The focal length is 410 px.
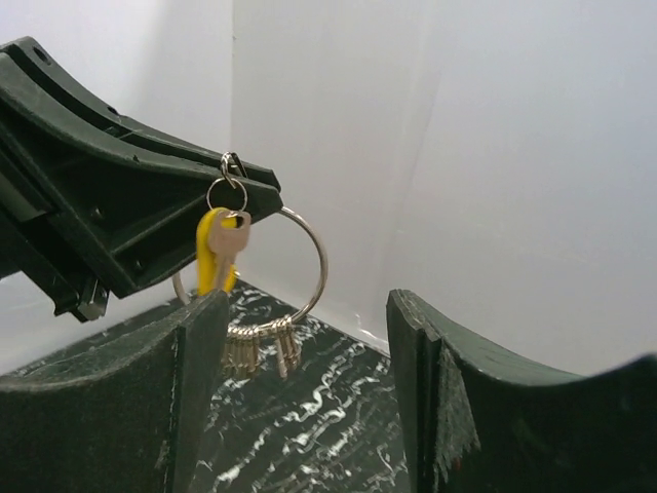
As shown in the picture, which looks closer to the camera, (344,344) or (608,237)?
(608,237)

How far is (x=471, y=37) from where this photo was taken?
0.58 m

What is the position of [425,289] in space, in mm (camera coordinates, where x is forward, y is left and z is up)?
(730, -174, -70)

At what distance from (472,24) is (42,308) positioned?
804 mm

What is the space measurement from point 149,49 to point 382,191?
461 mm

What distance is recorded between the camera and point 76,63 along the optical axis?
23.01 inches

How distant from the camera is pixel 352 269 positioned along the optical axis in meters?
0.81

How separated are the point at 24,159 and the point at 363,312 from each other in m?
0.72

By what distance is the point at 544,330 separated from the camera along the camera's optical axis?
24.95 inches

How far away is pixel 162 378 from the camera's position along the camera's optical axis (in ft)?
0.28

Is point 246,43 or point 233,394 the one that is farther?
point 246,43

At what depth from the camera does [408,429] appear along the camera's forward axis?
0.12m

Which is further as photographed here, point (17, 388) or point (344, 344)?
point (344, 344)

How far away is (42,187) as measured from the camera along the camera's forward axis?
0.14m

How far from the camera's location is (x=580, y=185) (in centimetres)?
55.7

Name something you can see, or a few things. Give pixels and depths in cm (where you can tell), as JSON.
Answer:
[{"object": "smaller link ring", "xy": [226, 192]}, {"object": "pale key", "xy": [233, 234], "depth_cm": 18.9}]

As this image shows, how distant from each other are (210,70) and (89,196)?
708 millimetres

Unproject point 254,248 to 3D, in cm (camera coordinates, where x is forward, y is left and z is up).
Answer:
(93.8, 17.4, 0.5)
